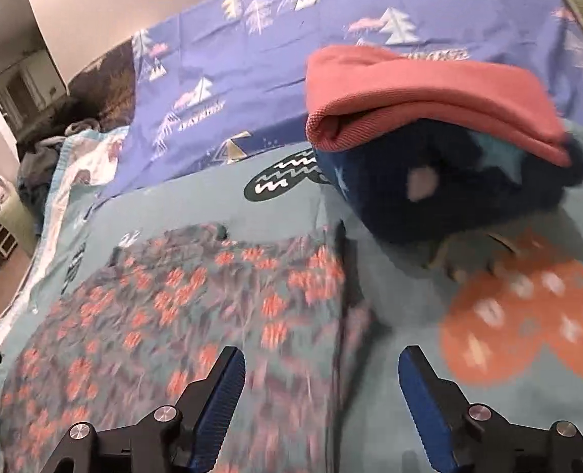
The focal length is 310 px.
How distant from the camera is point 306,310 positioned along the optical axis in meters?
0.200

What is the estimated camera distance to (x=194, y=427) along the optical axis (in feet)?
0.222

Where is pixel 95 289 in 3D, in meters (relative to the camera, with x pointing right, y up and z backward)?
(-0.243, -0.057, -0.328)

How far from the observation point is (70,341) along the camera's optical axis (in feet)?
0.912

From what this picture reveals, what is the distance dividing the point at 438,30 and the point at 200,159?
0.648 metres

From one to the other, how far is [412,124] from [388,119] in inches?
0.77

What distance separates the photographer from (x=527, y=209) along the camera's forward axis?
0.205 meters

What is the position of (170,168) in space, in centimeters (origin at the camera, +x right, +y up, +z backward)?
(-29.1, 16.6, -70.3)

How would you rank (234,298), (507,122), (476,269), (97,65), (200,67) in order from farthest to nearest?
(97,65)
(200,67)
(234,298)
(476,269)
(507,122)

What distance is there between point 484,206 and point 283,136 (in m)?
0.445

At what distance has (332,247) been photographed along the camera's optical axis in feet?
0.798

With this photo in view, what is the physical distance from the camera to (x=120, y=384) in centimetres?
20.6

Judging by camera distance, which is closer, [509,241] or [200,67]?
[509,241]

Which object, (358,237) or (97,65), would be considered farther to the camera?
(97,65)

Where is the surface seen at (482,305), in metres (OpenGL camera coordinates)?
(0.120, -0.041, -0.168)

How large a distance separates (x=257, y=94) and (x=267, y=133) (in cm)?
17.8

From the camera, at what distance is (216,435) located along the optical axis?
7.6 cm

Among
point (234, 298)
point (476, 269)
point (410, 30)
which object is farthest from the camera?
point (410, 30)

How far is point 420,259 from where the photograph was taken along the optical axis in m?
0.212

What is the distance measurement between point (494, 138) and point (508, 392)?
6.07 inches

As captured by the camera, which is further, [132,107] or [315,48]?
[132,107]

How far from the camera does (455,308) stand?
0.174 meters

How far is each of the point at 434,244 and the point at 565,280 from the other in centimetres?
10.7
